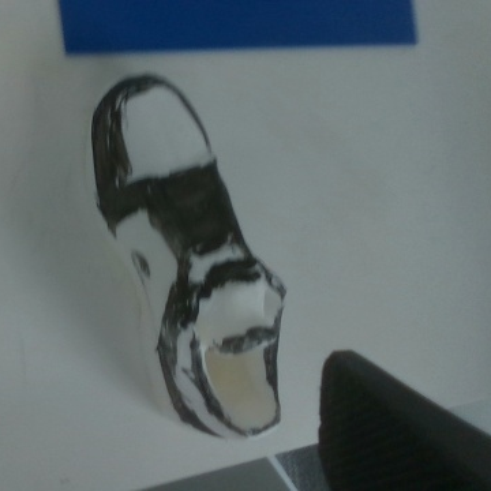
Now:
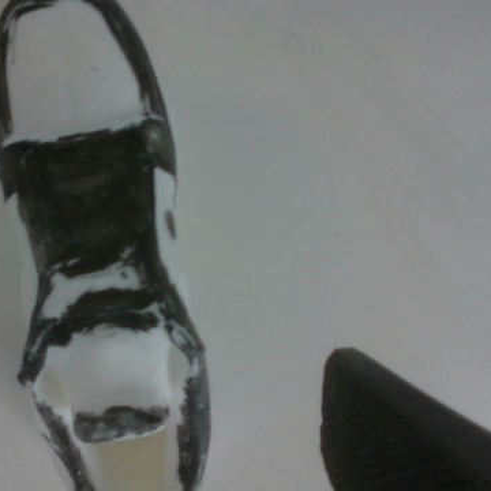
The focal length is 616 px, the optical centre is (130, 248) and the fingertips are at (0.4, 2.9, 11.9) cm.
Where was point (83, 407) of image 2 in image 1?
[228, 333]
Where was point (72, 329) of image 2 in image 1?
[211, 286]
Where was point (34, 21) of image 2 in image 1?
[137, 101]
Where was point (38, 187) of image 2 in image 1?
[164, 205]
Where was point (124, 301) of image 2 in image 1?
[238, 264]
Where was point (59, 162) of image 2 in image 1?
[172, 188]
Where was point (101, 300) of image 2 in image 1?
[224, 267]
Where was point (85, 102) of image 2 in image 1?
[180, 149]
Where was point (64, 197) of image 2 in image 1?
[182, 209]
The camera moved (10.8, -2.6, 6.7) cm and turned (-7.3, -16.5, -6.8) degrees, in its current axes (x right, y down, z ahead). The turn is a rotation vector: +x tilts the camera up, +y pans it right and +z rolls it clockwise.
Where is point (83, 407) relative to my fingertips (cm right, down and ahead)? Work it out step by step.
In image 1: (228, 333)
Lens distortion: small
Corrected for the turn = (228, 333) rotated by (7.3, 16.5, 6.8) degrees = (414, 281)
Disparity in x = 414 - 83 = 331 px
Pixels from centre = 414 - 130 = 284 px
Depth = (focal length * move right - pixels from centre * move ahead) / disparity = (616 * 10.8 - 284 * 6.7) / 331 = (6652.8 - 1902.8) / 331 = 4750 / 331 = 14.4 cm
Right of the camera = (x - centre x) * depth / focal length = (83 - 130) * 14.4 / 616 = -1.1 cm
Down from the camera = (y - centre y) * depth / focal length = (407 - 248) * 14.4 / 616 = 3.7 cm
From the fingertips = (right, down, depth) - fingertips = (-1.1, 3.7, 14.4) - (0.4, 2.9, 11.9) = (-1.5, 0.8, 2.5) cm
Would the fingertips close on that exact spot? no
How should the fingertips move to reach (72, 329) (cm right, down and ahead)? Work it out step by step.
In image 1: (211, 286)
Lens distortion: small
Corrected for the turn = (211, 286) rotated by (7.3, 16.5, 6.8) degrees = (403, 228)
Disparity in x = 403 - 72 = 331 px
Pixels from centre = 403 - 130 = 273 px
Depth = (focal length * move right - pixels from centre * move ahead) / disparity = (616 * 10.8 - 273 * 6.7) / 331 = (6652.8 - 1829.1) / 331 = 4823.7 / 331 = 14.6 cm
Right of the camera = (x - centre x) * depth / focal length = (72 - 130) * 14.6 / 616 = -1.4 cm
Down from the camera = (y - centre y) * depth / focal length = (329 - 248) * 14.6 / 616 = 1.9 cm
From the fingertips = (right, down, depth) - fingertips = (-1.4, 1.9, 14.6) - (0.4, 2.9, 11.9) = (-1.8, -1.0, 2.7) cm
Would the fingertips close on that exact spot? no
